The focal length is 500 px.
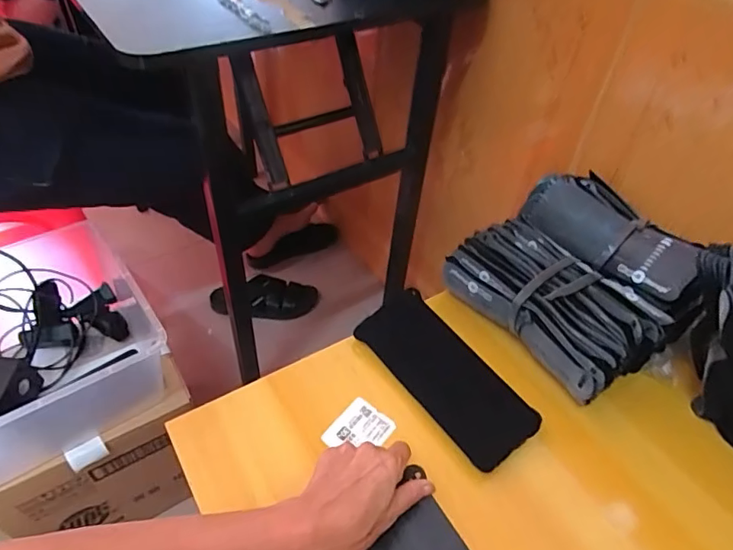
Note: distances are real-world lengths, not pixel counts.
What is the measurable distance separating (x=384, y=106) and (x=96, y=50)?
712 mm

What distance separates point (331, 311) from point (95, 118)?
69.8cm

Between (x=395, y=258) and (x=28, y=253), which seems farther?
(x=395, y=258)

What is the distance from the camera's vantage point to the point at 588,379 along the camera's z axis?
18.27 inches

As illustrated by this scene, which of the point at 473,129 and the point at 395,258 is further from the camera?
the point at 395,258

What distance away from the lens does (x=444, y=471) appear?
0.456 m

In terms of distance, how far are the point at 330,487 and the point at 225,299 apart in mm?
889

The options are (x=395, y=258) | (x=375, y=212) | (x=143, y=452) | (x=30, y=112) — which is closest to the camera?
(x=30, y=112)

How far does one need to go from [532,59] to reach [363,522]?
2.186 feet

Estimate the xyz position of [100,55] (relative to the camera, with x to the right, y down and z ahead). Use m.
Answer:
(-0.491, -0.404, 0.916)

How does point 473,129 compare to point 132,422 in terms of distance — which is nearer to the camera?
point 132,422

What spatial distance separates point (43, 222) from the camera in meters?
0.851

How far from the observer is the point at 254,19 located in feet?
1.848

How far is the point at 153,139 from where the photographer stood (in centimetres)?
78.4

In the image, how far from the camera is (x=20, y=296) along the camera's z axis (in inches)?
29.11

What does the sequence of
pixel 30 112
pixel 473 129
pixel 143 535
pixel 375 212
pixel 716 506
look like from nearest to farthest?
pixel 143 535 < pixel 716 506 < pixel 30 112 < pixel 473 129 < pixel 375 212

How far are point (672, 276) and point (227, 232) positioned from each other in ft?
2.672

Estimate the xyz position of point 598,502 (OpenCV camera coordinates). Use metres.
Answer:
(0.210, 0.206, 0.450)

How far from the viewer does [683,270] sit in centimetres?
52.4

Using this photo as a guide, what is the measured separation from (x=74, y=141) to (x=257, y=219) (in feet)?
1.242

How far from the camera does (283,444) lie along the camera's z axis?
1.554 ft

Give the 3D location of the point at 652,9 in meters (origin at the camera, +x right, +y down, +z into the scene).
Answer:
(0.311, -0.289, 0.540)

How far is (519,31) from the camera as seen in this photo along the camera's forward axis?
733 millimetres
